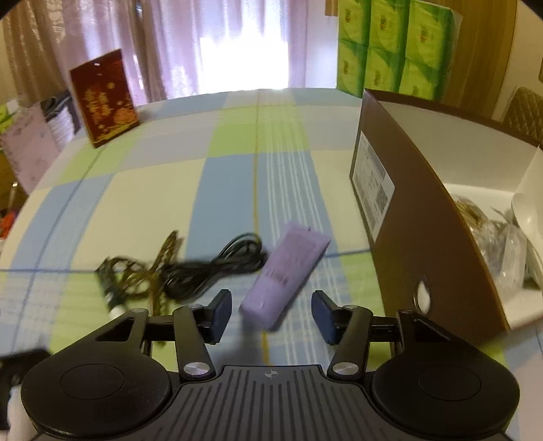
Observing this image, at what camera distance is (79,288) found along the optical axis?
20.7 cm

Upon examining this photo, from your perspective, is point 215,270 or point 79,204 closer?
point 215,270

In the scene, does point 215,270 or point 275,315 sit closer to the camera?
point 275,315

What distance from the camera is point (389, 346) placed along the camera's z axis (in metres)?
0.17

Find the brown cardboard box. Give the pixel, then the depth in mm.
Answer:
[407,210], 156 mm

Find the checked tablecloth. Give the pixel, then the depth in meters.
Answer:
[163, 189], 0.296 meters

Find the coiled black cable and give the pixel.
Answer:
(217, 265)

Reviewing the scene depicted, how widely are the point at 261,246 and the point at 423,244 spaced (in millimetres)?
133

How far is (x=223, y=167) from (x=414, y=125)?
24.4 centimetres

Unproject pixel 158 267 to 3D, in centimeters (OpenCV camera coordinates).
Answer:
(-9.8, 2.8, 20.6)

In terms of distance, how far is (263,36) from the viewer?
3.284ft

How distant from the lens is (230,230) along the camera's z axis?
9.97 inches

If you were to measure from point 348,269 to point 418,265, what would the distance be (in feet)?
0.28

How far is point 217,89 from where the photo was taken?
123.9 centimetres

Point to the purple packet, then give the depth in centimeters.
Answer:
(285, 275), 19.4 centimeters

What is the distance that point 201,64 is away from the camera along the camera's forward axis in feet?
3.64

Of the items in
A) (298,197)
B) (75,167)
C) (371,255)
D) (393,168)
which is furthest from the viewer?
(75,167)

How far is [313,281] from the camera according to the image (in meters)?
0.22

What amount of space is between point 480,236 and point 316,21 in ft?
4.05

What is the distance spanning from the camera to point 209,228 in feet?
0.84

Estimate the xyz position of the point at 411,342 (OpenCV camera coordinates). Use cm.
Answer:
(4.3, 3.3, 6.5)
